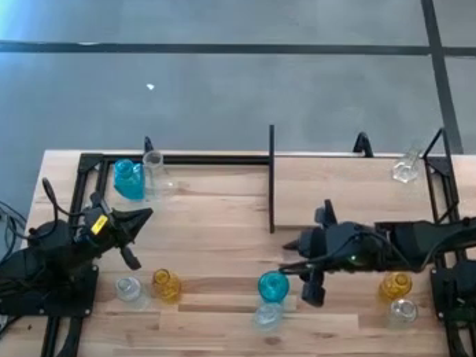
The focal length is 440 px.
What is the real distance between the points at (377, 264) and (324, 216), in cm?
14.1
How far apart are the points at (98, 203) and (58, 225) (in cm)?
11.2
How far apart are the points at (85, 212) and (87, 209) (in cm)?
0.7
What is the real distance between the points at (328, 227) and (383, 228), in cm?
12.2
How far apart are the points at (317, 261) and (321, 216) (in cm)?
11.7
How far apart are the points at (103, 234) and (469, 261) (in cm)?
74.0
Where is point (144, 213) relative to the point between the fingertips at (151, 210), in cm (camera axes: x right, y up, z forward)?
-1.2, -0.6, -1.1
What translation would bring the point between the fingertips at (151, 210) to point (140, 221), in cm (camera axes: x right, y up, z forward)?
-1.8, -2.4, -1.8
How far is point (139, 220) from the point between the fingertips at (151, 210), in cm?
3.5
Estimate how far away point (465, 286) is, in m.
0.897
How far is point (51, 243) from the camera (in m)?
0.787
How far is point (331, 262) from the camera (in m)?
0.769
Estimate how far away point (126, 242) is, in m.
0.893
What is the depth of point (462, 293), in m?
0.908
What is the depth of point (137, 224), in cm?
90.4
